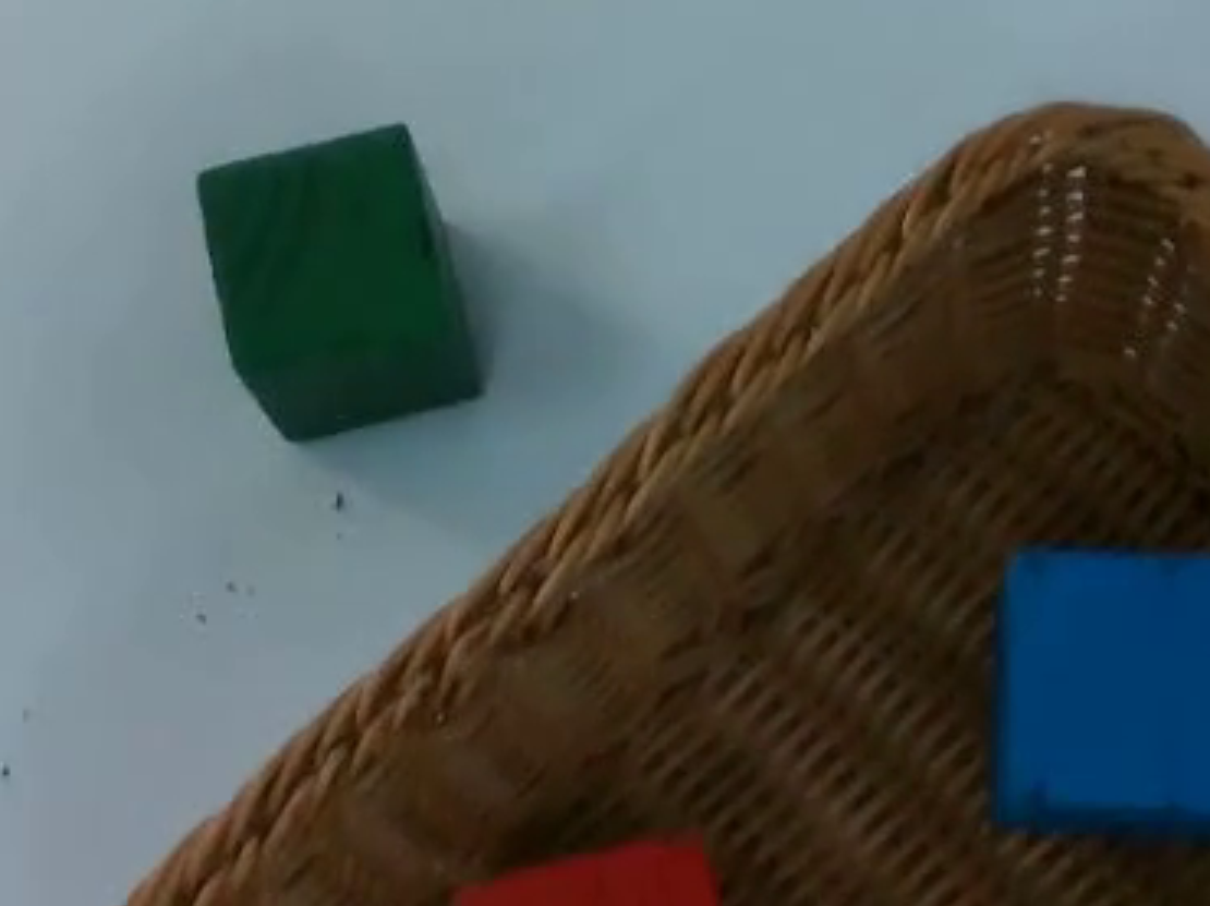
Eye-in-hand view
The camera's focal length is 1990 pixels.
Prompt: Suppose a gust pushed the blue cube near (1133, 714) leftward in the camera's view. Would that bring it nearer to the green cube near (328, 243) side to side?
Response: yes

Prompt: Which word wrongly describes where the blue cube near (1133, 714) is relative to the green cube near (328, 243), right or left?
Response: left

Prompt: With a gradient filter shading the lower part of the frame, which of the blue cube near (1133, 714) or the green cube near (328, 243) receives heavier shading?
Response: the blue cube

